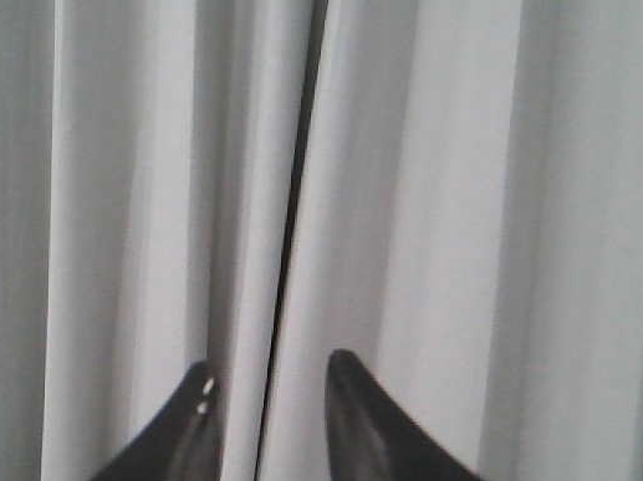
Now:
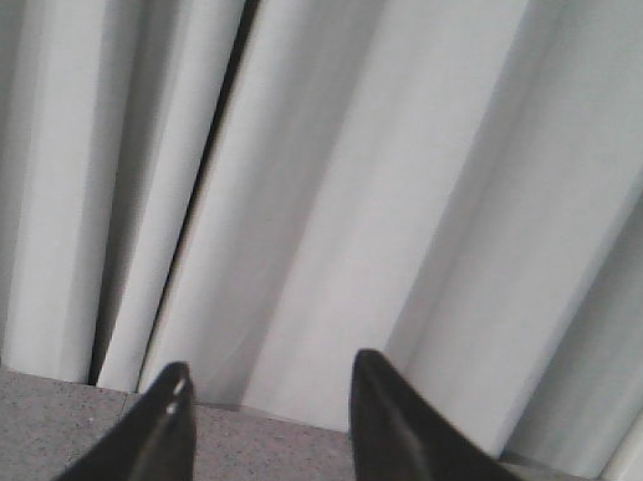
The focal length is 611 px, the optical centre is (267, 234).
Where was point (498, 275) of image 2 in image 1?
[567, 372]
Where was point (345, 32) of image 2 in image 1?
[371, 187]
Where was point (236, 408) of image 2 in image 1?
out of view
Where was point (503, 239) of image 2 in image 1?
[560, 336]
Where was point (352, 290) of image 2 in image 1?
[433, 408]
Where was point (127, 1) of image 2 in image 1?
[203, 196]
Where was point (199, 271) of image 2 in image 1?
[289, 410]
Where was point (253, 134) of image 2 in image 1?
[314, 278]
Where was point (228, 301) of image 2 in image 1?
[320, 438]
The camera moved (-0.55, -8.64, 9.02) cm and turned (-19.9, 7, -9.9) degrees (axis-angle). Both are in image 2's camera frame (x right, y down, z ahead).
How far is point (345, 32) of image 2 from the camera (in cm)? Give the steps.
In image 1: (371, 187)
Lens distortion: small
Without the rotation = (371, 187) rotated by (19.9, -7, 9.9) degrees = (327, -24)
Parallax in y = -24 - 32 = -56 px
Pixels from centre = -24 - 234 = -258 px
Depth = (focal length * move down - pixels from centre * move ahead) / parallax = (611 * (-8.64) - (-258) * 9.02) / (-56) = (-5279.04 - (-2327.16)) / (-56) = -2951.88 / (-56) = 52.7 cm
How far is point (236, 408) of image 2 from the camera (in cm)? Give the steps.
In image 1: out of view, so can't triangulate
Depth ≈ 70.7 cm
